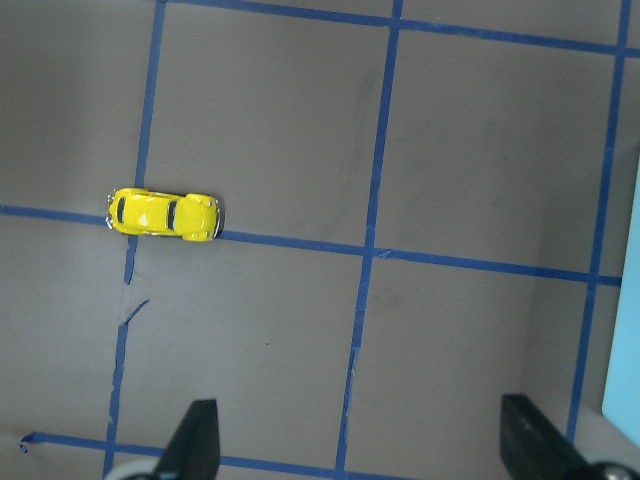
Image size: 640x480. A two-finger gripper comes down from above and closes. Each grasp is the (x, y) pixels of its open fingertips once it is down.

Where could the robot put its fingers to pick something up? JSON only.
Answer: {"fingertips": [[161, 245], [167, 183]]}

